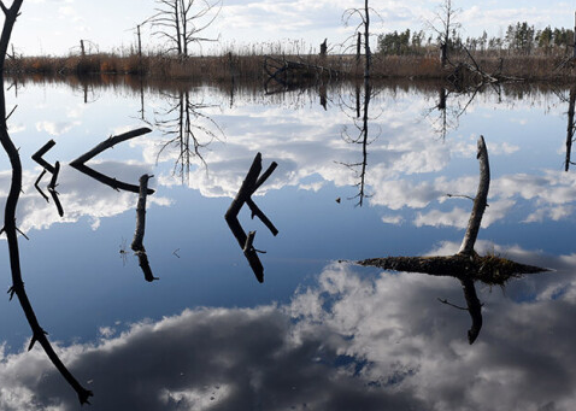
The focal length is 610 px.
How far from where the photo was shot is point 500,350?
4835 millimetres

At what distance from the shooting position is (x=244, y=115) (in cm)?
2022

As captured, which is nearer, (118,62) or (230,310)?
(230,310)

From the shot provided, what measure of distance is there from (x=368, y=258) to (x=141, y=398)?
3.39 meters

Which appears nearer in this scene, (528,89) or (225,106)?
(225,106)

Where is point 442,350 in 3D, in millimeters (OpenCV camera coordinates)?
(1224, 1140, 4847)

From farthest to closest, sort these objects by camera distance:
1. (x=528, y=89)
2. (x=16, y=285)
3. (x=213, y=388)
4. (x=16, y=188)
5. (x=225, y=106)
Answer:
(x=528, y=89) → (x=225, y=106) → (x=16, y=188) → (x=16, y=285) → (x=213, y=388)

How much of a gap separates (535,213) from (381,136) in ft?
23.8

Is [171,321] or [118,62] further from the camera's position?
[118,62]

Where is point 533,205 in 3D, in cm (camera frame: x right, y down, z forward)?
(368, 0, 910)

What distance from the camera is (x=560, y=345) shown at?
4.89m

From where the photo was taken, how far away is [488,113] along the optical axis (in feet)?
69.3

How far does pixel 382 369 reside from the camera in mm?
4534

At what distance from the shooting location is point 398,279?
6.33m

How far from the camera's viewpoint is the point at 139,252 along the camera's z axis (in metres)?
7.26

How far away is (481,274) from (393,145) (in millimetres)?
8417

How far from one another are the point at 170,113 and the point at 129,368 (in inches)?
641

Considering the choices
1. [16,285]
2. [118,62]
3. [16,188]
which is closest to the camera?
[16,285]

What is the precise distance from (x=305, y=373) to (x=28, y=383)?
1979 mm

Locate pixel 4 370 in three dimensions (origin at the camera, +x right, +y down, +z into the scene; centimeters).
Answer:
(-210, 122, 467)

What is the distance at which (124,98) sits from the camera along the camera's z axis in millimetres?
26344

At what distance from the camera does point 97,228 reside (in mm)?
8213

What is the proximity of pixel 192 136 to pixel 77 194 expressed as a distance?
5.93 metres
